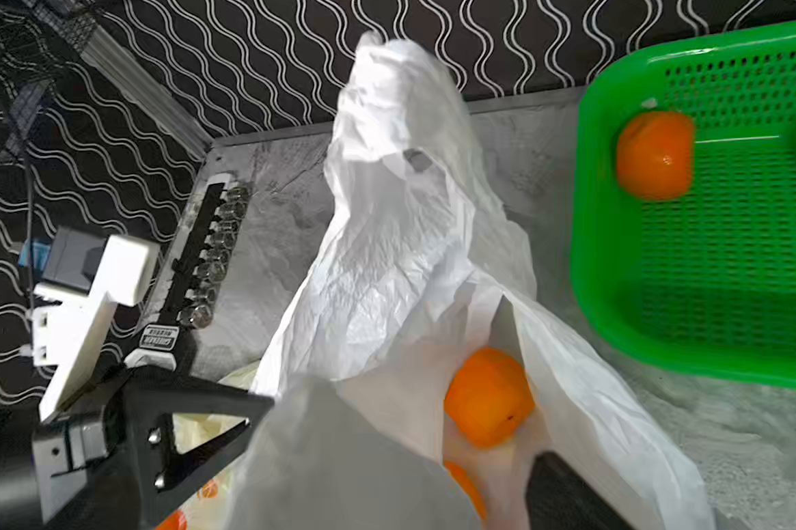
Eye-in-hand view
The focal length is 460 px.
**How far does the green basket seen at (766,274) sit from the gripper fingertips (mm)? No need to be exact.**
roughly 441 mm

